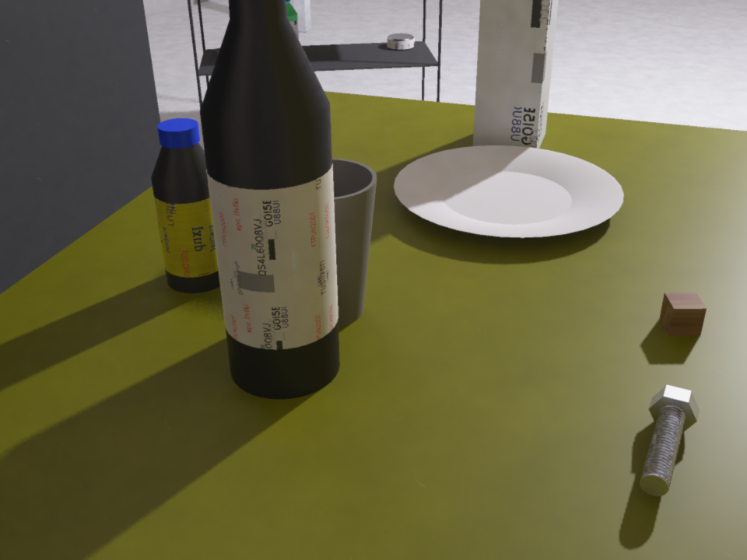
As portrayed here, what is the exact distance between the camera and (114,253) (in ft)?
2.395

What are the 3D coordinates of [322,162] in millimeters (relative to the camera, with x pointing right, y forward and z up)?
(-30, 487, 69)

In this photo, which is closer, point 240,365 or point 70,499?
point 70,499

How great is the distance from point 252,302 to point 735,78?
327.2 centimetres

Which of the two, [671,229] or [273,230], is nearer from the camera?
[273,230]

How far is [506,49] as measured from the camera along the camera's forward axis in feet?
2.846

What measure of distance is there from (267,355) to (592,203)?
1.280 feet

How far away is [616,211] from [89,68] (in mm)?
701

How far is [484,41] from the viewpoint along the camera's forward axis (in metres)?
0.871

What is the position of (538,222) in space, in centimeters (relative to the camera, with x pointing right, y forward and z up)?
(15.2, 76.6, 5.3)

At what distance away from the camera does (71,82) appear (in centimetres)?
104.8

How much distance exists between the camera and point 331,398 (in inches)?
21.64

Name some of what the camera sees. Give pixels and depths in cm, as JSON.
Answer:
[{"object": "bolt", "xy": [667, 436], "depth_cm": 48.4}, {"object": "bottle", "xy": [184, 208], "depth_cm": 63.2}]

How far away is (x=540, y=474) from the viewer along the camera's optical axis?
486 millimetres

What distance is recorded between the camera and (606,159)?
2.977ft

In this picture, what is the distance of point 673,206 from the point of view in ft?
2.628

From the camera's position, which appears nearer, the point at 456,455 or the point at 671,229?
the point at 456,455

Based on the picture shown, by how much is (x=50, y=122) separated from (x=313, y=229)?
657 mm
